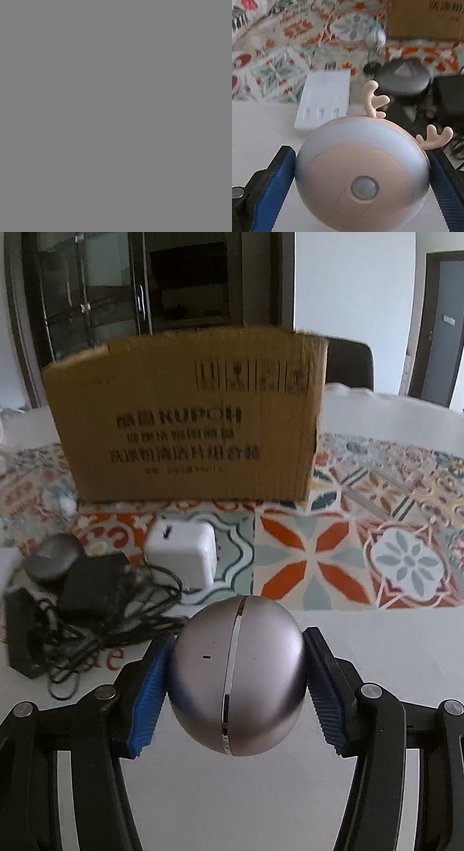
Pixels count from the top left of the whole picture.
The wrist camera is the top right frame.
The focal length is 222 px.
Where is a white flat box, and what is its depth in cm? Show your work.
Pixel: (324, 102)
Endpoints: (300, 98), (349, 101)
Size in the image = √((349 - 300)² + (101 - 98)²) = 49 px
Real size ≈ 4.9 cm
Distance = focal length · real size / size in the image = 222 · 4.9 / 49 = 22.2 cm
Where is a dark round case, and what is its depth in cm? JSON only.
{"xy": [402, 79], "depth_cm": 21.1}
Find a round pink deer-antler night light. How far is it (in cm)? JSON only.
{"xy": [360, 180], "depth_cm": 8.7}
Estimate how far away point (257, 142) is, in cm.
20.5
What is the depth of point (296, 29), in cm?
33.7
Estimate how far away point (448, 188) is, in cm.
7.8
